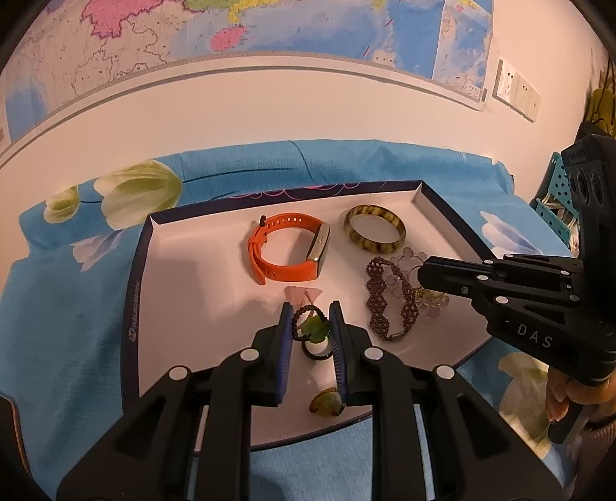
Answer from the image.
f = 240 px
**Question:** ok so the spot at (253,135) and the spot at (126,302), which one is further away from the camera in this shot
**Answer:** The spot at (253,135)

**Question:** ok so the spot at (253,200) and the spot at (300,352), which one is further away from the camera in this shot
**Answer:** The spot at (253,200)

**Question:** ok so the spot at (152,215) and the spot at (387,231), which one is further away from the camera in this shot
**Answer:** The spot at (387,231)

